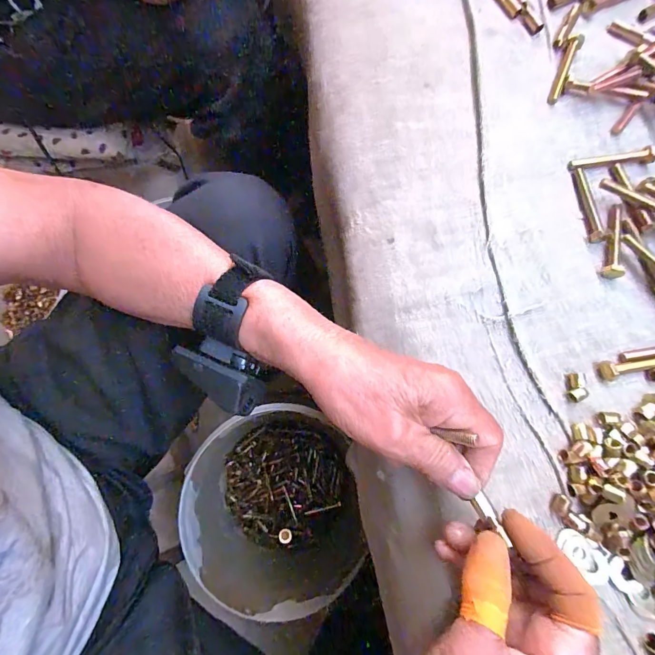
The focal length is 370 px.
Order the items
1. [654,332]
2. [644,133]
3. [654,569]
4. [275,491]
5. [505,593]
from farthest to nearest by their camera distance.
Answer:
[275,491]
[644,133]
[654,332]
[654,569]
[505,593]

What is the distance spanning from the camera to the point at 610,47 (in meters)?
0.350

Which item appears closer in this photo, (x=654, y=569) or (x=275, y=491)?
(x=654, y=569)

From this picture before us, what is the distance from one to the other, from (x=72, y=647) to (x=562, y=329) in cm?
46.2

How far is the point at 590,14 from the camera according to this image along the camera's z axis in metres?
0.352

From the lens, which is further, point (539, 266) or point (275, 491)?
point (275, 491)

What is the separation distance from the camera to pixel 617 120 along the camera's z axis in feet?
1.074

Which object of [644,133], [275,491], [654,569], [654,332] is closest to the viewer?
[654,569]

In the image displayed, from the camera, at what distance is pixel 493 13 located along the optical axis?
0.353 m

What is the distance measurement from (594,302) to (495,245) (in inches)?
3.46

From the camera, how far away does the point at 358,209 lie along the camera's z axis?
12.33 inches

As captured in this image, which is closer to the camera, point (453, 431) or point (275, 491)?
point (453, 431)

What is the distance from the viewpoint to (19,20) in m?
0.438

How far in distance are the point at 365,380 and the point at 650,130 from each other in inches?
13.55

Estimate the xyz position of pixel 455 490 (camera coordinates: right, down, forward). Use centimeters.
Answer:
(7.2, 9.2, 21.1)

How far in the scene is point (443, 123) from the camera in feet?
1.059

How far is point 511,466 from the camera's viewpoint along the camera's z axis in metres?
0.262

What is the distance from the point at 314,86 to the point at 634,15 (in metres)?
0.309

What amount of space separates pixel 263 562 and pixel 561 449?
0.559m

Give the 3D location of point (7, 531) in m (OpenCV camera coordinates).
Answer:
(-0.198, 0.126, 0.232)

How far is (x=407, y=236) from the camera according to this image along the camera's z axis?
0.980ft

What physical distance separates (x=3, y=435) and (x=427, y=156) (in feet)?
1.338

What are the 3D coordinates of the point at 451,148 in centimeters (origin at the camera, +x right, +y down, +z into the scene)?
(10.5, -15.2, 31.8)
